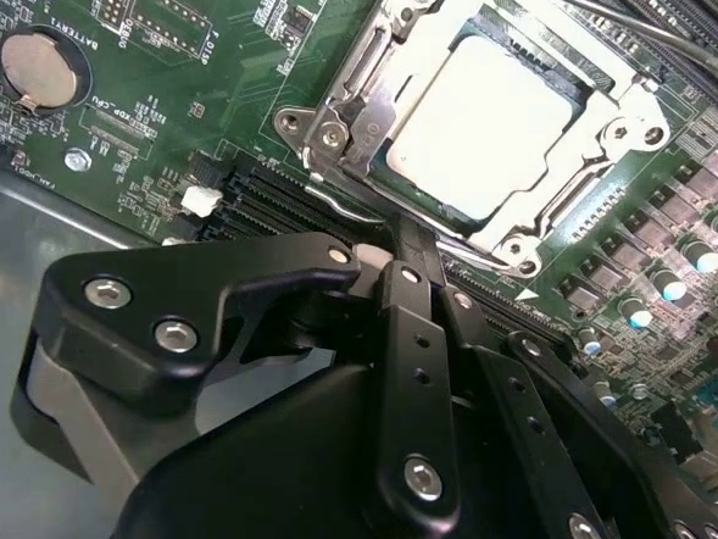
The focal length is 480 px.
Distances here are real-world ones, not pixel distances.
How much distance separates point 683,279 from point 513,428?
134 millimetres

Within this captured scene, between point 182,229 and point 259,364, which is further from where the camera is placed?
point 182,229

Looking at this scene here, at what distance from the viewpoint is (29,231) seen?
0.161 meters

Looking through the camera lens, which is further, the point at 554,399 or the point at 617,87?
the point at 617,87

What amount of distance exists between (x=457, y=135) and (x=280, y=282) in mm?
75

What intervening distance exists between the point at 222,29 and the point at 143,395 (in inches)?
4.26

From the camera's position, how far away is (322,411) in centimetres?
7.6

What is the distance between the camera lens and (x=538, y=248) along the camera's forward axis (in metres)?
0.168

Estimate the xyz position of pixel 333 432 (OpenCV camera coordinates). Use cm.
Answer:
(-0.4, 2.5, 7.3)

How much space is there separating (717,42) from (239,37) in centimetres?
13.2

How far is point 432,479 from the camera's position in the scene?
63 millimetres

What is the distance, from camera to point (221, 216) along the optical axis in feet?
0.502

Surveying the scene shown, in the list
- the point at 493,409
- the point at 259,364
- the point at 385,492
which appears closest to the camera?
the point at 385,492

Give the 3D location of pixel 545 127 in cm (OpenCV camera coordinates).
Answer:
(5.4, -4.1, 13.7)

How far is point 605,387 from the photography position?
0.656 ft

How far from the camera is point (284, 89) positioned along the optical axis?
0.468 ft

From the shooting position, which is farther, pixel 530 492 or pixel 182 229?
pixel 182 229

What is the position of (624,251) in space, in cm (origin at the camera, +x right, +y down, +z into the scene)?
(8.9, -0.6, 15.9)

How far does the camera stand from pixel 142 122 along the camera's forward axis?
15.0cm

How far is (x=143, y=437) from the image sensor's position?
0.066 metres

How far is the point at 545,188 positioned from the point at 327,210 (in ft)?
0.231

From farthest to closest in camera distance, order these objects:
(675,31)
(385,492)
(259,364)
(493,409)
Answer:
(675,31)
(259,364)
(493,409)
(385,492)
